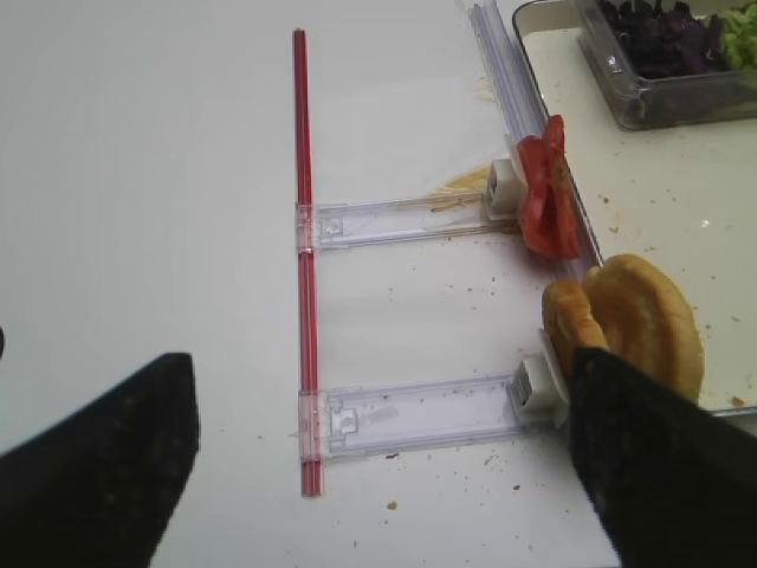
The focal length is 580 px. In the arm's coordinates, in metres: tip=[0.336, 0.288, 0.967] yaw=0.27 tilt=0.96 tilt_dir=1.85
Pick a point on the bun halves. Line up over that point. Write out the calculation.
Bun halves: pixel (627, 321)
Spot straight below the gripper: (383, 542)
Error right in the picture ~ 0.118 m
Error up in the picture ~ 0.087 m
Picture right, in the arm's axes = (cos(yaw), sin(yaw)) = (cos(0.27), sin(0.27)) = (0.964, 0.267)
Picture up, in the arm's axes = (-sin(yaw), cos(yaw)) = (-0.267, 0.964)
Move = error right * picture right + error up * picture up = 0.118 * (0.964, 0.267) + 0.087 * (-0.267, 0.964) = (0.091, 0.115) m
Goal = tip + move = (0.336, 0.288) + (0.091, 0.115) = (0.427, 0.403) m
Length of the move = sqrt(0.091**2 + 0.115**2) = 0.147 m
Lined up before the move (within 0.02 m)? 0.147 >= 0.02, so no
